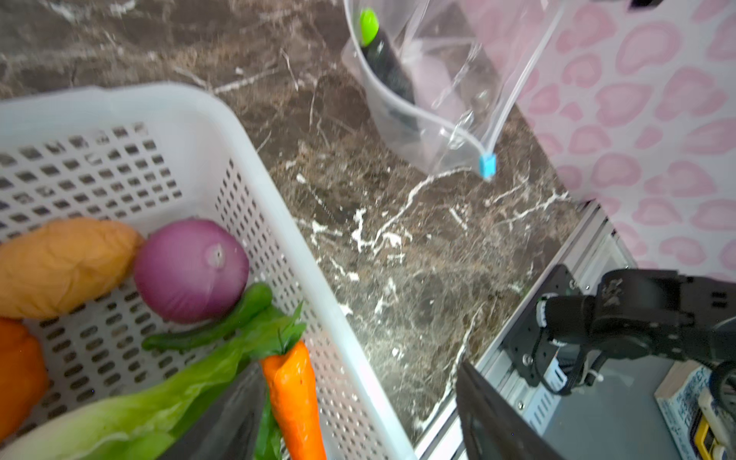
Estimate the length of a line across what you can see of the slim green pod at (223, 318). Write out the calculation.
Physical size ≈ 10.0 cm
Endpoints: (159, 351), (272, 294)
Apparent size = √((272 - 159)² + (351 - 294)²) = 127 px
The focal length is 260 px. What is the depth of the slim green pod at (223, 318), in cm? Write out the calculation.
Depth = focal length · physical size / apparent size = 260 · 10.0 / 127 = 20.5 cm
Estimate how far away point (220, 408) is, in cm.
7.1
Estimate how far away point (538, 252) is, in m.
0.432
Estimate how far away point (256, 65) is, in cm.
31.1
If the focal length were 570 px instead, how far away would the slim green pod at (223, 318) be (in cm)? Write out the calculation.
Depth = focal length · physical size / apparent size = 570 · 10.0 / 127 = 44.9 cm
